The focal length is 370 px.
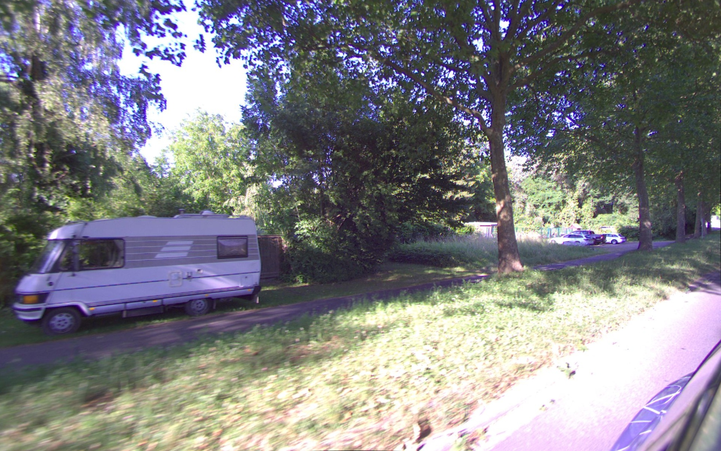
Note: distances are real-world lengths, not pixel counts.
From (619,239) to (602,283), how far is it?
51.0m

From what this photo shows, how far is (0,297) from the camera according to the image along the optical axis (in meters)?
10.7

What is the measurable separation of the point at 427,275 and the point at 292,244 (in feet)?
21.3

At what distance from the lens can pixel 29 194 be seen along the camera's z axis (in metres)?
12.4

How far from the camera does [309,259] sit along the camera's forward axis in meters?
16.3

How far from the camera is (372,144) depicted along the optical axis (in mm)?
17158

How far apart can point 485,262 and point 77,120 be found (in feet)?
68.2

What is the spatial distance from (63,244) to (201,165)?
4019 cm

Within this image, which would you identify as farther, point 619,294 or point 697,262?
point 697,262

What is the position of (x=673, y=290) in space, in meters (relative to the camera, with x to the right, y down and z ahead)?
(6.80, 1.42, 7.98)

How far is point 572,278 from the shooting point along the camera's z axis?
30.9 ft

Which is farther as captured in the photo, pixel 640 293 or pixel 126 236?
pixel 126 236

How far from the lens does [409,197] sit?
1943 centimetres

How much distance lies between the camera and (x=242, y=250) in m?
11.1

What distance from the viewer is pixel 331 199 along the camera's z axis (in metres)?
15.9

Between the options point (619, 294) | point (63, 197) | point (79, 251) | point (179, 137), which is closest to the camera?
point (619, 294)

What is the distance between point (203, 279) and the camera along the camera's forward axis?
33.6ft

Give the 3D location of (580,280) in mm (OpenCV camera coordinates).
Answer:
(5418, 1369, 8995)

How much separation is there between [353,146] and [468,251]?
34.3 ft

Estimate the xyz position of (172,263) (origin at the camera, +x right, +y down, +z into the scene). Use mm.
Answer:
(-4775, 1068, 9727)

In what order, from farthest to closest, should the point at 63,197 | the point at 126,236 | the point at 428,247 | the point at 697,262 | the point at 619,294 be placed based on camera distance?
1. the point at 428,247
2. the point at 697,262
3. the point at 63,197
4. the point at 126,236
5. the point at 619,294

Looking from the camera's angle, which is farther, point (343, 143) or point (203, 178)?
point (203, 178)

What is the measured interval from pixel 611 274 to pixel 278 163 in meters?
14.3
